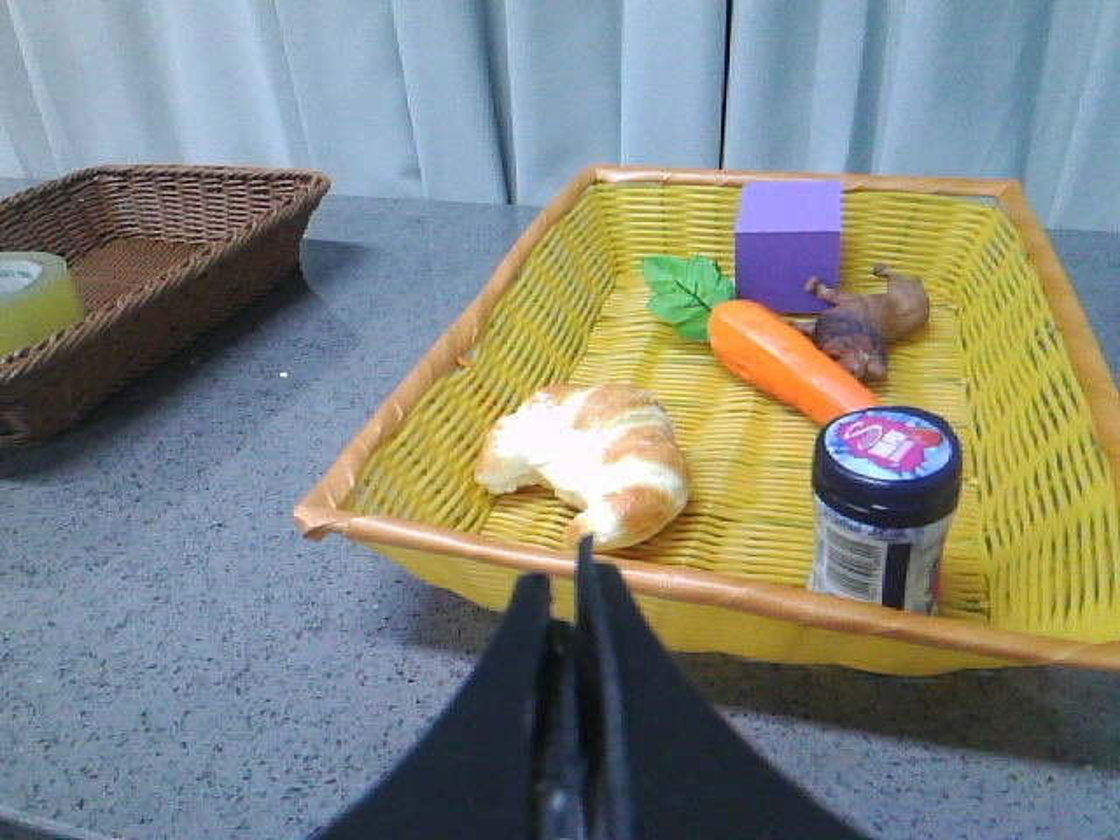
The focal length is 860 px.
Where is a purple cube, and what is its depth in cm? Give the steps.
Position in the image: (788, 228)
Endpoints: (735, 246), (839, 246)
Apparent size = 839 - 735 = 104 px
Physical size: about 5.8 cm
Distance = focal length * physical size / apparent size = 860 * 5.8 / 104 = 48.0 cm
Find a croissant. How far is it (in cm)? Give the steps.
Position in the image: (597, 445)
Endpoints: (518, 408), (678, 513)
Apparent size = sqrt((678 - 518)^2 + (513 - 408)^2) = 191 px
Physical size: about 8.9 cm
Distance = focal length * physical size / apparent size = 860 * 8.9 / 191 = 40.1 cm
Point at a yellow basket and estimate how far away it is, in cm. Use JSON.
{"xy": [1005, 359], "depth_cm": 43.7}
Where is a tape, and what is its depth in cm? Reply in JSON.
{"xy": [41, 301], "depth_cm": 51.6}
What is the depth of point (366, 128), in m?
0.806
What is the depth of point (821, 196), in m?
0.525
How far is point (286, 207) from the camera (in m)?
0.607
